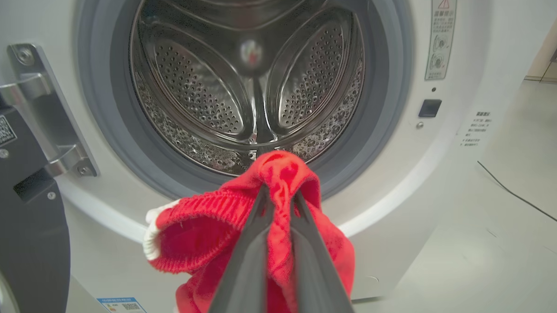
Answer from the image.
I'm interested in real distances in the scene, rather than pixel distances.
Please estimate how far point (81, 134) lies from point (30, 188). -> 0.066 m
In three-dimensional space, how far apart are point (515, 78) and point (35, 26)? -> 0.444 m
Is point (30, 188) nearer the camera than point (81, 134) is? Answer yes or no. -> yes
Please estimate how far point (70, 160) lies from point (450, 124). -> 0.401 m
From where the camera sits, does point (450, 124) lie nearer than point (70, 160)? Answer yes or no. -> no
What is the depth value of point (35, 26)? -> 0.166 m
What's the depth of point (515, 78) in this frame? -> 0.225 m
